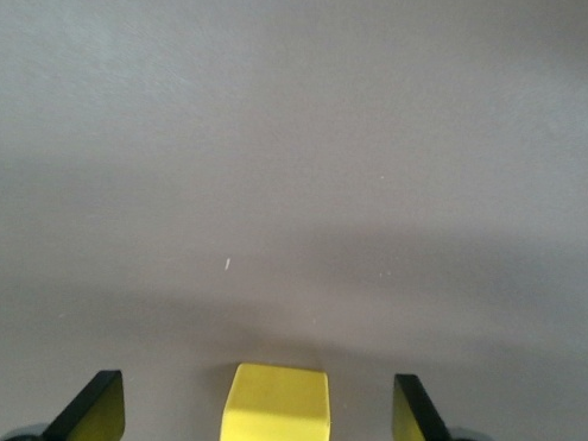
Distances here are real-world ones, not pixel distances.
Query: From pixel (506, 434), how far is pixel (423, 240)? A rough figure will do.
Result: ~5 in
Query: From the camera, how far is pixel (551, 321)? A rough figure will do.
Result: ~10 in
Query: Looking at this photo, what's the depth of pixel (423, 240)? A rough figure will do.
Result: ~9 in
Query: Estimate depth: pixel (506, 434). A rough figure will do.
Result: ~10 in
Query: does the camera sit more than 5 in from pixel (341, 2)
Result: Yes
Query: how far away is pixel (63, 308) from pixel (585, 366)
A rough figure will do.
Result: ~11 in
